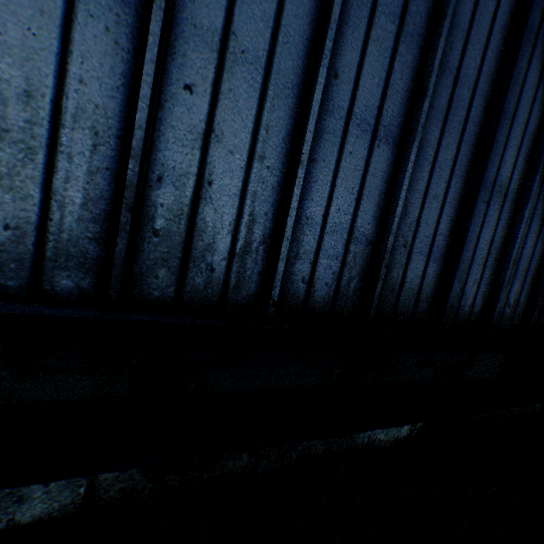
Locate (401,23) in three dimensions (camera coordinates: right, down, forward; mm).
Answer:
(1432, -2748, 3006)

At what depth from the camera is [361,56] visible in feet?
9.43

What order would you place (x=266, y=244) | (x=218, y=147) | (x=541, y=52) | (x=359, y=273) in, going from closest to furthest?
(x=218, y=147) → (x=266, y=244) → (x=359, y=273) → (x=541, y=52)

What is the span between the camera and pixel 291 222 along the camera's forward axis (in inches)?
108

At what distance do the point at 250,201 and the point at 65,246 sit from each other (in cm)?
157

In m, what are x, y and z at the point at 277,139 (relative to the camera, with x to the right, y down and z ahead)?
(0.05, -1.29, 2.66)

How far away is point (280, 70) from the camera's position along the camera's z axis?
100 inches

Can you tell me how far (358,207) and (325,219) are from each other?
0.49 meters

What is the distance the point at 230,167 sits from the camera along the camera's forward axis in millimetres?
2520

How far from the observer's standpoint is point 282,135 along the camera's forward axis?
2.67m

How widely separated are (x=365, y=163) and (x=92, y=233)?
2.85 meters

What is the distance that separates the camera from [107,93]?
204 centimetres

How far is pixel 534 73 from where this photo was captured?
13.6ft

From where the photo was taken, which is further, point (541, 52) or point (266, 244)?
point (541, 52)

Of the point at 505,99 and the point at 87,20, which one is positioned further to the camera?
the point at 505,99

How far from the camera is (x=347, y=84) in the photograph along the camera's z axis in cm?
287

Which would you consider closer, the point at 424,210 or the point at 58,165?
the point at 58,165

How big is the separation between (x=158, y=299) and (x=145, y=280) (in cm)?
20

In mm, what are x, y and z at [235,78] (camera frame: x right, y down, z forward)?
(-319, -1705, 2398)

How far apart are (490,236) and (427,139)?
7.14 feet

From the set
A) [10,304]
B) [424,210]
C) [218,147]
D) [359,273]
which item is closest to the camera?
[10,304]

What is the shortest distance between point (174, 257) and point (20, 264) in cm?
108

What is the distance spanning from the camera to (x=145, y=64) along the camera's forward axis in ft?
6.60
